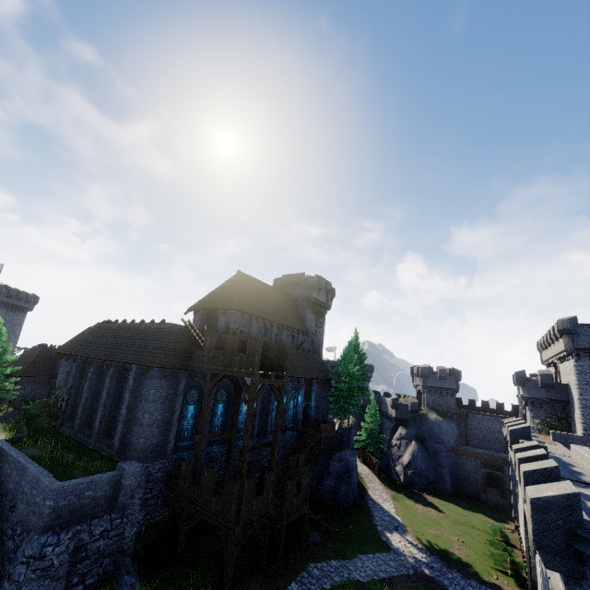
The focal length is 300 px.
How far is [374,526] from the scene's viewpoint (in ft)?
99.0

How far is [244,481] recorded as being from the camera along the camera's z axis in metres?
16.4

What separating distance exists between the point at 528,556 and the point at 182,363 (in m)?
30.2

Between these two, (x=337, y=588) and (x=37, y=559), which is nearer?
(x=37, y=559)

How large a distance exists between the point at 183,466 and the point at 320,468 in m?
19.7

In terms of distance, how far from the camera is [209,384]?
19453 mm

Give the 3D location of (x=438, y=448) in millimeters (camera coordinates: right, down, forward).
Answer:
(21563, 23089, 44375)

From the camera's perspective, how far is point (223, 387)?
81.3ft

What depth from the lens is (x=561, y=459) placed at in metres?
23.4

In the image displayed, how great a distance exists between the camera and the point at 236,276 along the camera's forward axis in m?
34.9

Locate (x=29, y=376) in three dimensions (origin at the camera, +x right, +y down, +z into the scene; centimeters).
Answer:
(-2903, 894, 3231)

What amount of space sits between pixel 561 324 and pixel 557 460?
18.7 metres

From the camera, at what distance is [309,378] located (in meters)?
36.2

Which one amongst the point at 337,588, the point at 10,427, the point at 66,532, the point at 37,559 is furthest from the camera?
the point at 10,427

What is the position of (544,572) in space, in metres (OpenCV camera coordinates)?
(13.45, 14.94, 15.91)

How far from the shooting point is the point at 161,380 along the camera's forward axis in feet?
66.1

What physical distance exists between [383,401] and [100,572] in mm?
53022

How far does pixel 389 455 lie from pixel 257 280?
3542cm

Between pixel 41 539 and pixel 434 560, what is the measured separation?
2914cm

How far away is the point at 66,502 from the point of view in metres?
14.7

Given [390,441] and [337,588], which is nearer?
[337,588]

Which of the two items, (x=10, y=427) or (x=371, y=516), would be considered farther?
(x=371, y=516)

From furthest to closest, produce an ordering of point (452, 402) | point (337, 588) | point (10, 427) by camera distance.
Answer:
1. point (452, 402)
2. point (10, 427)
3. point (337, 588)
